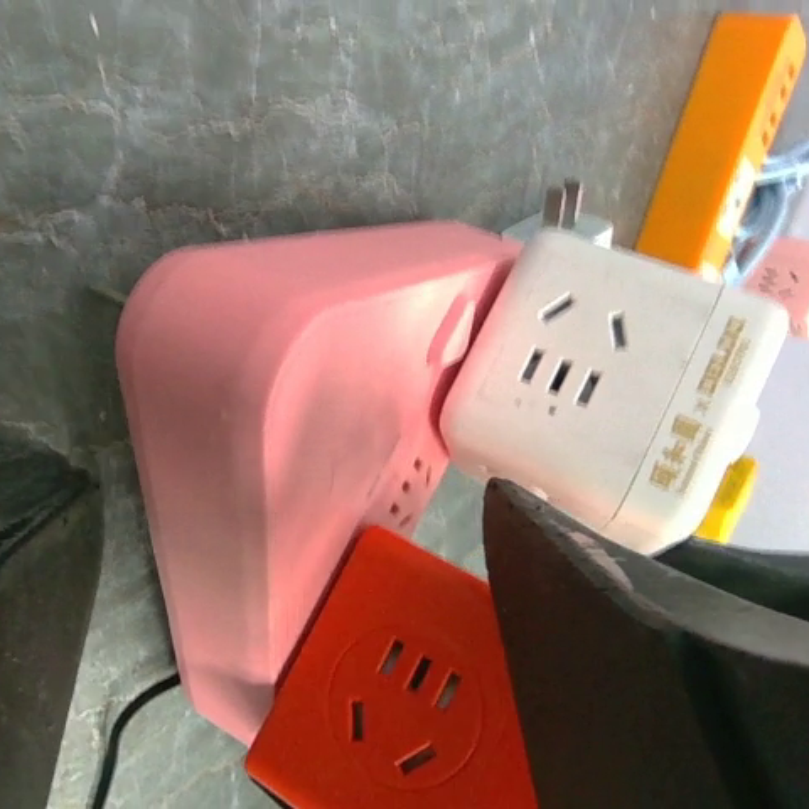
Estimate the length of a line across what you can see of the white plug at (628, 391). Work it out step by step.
Actual size ~ 5.9 cm
Endpoints: (484, 323), (745, 446)
Size in the image = sqrt((745 - 484)**2 + (446 - 323)**2) = 289 px
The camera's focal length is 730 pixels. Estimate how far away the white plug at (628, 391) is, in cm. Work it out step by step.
Depth = focal length * actual size / size in the image = 730 * 5.9 / 289 = 14.9 cm
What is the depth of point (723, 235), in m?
0.35
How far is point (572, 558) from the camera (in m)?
0.10
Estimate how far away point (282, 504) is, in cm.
11.9
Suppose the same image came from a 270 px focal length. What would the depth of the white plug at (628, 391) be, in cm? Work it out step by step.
Depth = focal length * actual size / size in the image = 270 * 5.9 / 289 = 5.5 cm
